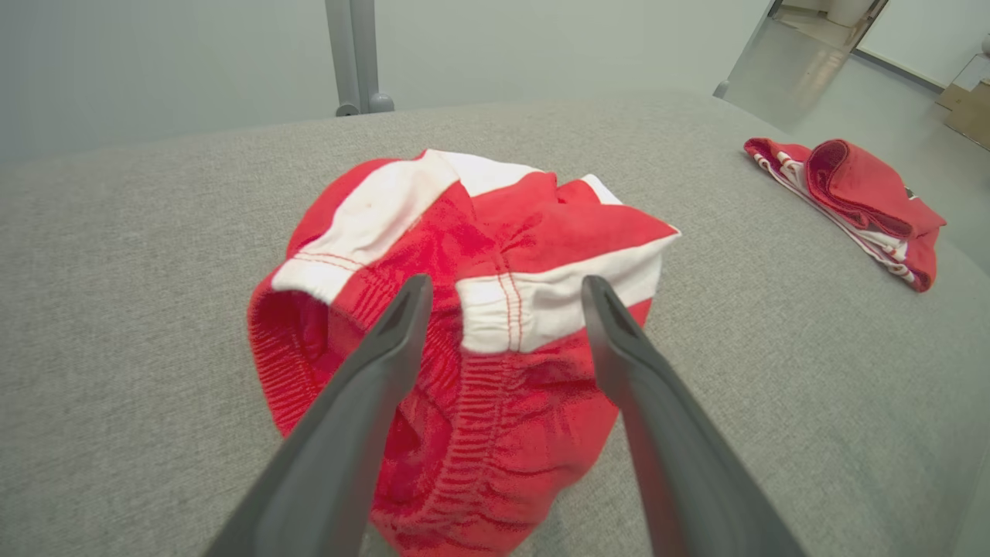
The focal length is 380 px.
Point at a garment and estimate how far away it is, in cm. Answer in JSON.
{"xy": [469, 219], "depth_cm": 14.9}
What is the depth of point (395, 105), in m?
0.66
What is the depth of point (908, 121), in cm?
194.3
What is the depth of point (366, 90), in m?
0.61
